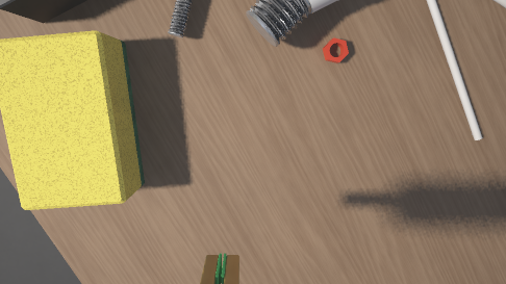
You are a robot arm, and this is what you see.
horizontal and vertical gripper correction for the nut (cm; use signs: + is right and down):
[6.8, -9.4]
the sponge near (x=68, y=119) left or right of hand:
left
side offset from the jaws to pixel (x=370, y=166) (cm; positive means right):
9.1
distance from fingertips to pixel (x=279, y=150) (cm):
9.6
